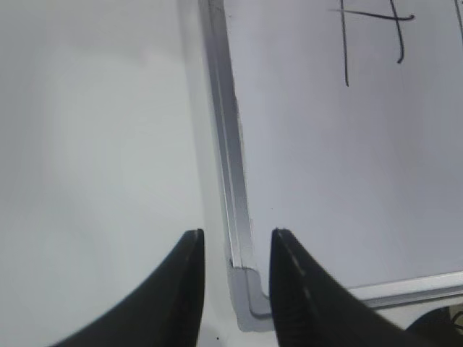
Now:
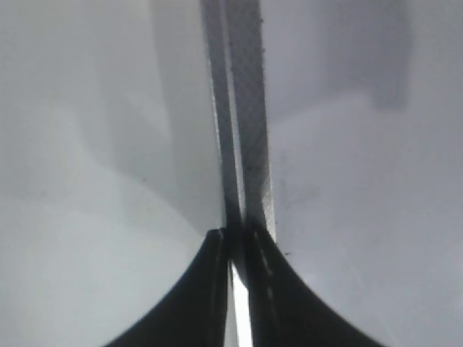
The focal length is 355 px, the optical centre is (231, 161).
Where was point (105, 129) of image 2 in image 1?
out of view
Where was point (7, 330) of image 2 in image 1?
[83, 69]
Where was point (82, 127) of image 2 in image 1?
out of view
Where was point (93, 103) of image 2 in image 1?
out of view
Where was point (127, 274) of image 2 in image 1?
[150, 35]
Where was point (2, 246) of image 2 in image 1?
[88, 17]
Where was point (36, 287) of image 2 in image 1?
[103, 41]
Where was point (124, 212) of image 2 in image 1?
[151, 0]
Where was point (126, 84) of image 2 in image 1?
out of view
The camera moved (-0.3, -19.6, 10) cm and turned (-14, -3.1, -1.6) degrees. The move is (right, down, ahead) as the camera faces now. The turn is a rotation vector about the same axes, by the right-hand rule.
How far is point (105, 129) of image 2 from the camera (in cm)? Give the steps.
In image 1: out of view, so can't triangulate
Depth by eye ≈ 11.8 cm
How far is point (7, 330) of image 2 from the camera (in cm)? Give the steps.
In image 1: (83, 69)
Lens distortion: small
Corrected for the turn = (83, 69) rotated by (14, 3.1, 1.6) degrees = (96, -33)
Shift in y = -33 − 330 = -363 px
Pixels from centre = -33 − 161 = -194 px
Depth = (focal length × move down − pixels from centre × move ahead) ÷ shift = (355 × (-19.6) − (-194) × 10) ÷ (-363) = (-6958 − (-1940)) ÷ (-363) = -5018 ÷ (-363) = 13.8 cm
